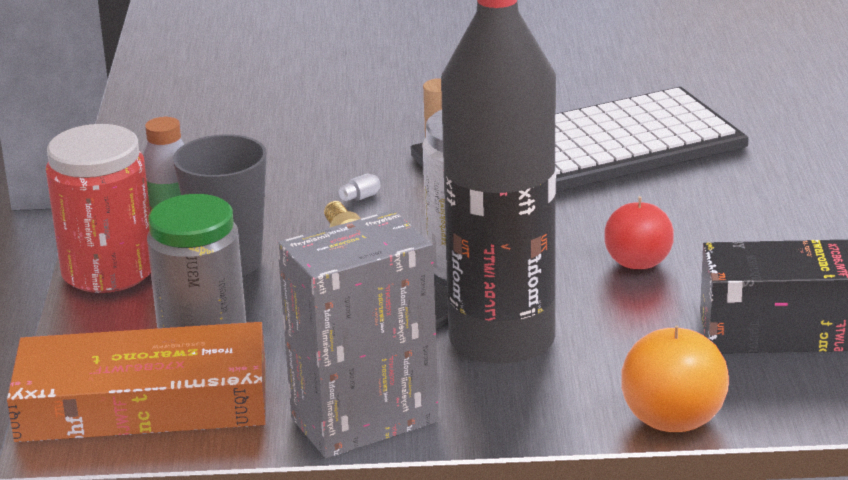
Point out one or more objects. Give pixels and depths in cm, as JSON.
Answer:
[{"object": "jar", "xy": [195, 262], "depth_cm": 151.3}, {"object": "cup", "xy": [231, 186], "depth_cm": 161.1}]

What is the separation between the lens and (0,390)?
2986mm

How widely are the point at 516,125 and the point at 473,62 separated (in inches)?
2.25

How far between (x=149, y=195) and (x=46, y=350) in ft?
0.768

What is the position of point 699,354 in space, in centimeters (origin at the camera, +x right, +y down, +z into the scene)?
(20.4, 8.5, 140.8)

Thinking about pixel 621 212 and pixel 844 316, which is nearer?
pixel 844 316

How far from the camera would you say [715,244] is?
1.553 m

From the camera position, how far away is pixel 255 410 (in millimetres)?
1459

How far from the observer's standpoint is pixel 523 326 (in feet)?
4.984

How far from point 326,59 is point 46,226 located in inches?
59.32

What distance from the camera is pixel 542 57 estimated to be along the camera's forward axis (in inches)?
56.75

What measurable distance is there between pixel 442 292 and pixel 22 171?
6.563 ft

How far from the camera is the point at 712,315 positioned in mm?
1517

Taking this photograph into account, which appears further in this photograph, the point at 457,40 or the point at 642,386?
the point at 457,40

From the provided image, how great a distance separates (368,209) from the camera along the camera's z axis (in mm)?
1768

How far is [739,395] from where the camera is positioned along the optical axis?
1.482m

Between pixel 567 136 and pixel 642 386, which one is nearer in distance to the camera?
pixel 642 386

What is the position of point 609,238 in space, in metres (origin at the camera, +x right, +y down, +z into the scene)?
(0.160, -0.001, 1.639)
